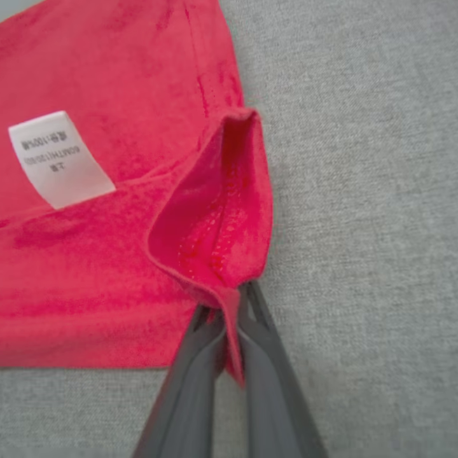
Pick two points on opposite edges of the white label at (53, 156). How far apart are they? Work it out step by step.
Actual size ≈ 3.3 cm
Endpoints: (30, 120), (83, 200)
Size in pixels = √((83 - 30)² + (200 - 120)²) = 96 px
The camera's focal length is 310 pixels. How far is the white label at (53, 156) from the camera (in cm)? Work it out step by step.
Depth = focal length × actual size / size in pixels = 310 × 3.3 / 96 = 10.7 cm
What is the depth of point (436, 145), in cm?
10.4
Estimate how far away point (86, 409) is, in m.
0.106
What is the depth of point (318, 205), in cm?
10.6
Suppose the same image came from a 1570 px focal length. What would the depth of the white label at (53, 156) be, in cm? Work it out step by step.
Depth = focal length × actual size / size in pixels = 1570 × 3.3 / 96 = 54.0 cm
